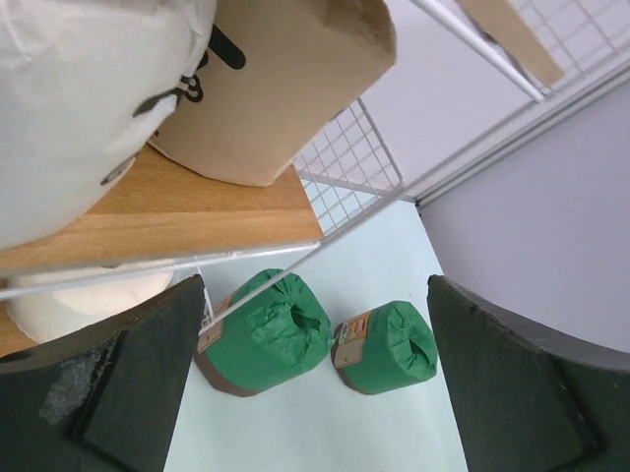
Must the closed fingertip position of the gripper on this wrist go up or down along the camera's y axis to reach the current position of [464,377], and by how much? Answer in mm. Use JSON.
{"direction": "down", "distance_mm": 24}

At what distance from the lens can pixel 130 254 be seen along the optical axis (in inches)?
6.81

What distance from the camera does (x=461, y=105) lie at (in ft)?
2.284

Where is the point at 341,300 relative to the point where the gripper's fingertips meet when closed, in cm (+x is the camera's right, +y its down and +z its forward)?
(3.9, 8.3, 48.2)

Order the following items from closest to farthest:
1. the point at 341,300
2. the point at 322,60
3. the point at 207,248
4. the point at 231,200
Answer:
the point at 322,60
the point at 207,248
the point at 231,200
the point at 341,300

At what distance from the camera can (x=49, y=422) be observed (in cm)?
6.6

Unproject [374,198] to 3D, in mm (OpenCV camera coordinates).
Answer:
(126, -92, 863)

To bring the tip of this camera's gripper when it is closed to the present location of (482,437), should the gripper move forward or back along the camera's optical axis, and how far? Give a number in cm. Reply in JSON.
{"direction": "back", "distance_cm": 4.7}

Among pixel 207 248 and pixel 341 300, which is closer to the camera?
pixel 207 248

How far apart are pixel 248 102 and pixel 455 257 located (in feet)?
2.883

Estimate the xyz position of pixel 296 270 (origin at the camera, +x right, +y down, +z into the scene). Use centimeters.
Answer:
(-3.3, 4.9, 59.6)

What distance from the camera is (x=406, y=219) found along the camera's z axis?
3.010 feet

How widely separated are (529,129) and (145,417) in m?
0.944

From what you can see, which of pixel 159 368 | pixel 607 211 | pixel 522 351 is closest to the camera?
pixel 522 351

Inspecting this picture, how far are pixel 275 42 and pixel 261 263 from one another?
0.422 meters

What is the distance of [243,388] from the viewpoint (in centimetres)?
41.8

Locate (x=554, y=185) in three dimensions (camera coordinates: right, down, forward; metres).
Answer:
(0.505, -0.115, 0.814)

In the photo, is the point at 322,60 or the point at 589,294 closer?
the point at 322,60

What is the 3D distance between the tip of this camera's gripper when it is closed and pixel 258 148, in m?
0.094

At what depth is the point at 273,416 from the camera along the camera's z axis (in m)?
0.459

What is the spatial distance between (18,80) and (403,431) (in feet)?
2.079

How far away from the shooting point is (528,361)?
0.260ft

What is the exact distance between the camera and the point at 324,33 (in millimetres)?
156

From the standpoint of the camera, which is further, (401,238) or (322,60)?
(401,238)

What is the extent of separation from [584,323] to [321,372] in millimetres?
574

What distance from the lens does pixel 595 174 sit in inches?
30.03

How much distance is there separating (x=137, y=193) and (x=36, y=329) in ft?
0.704
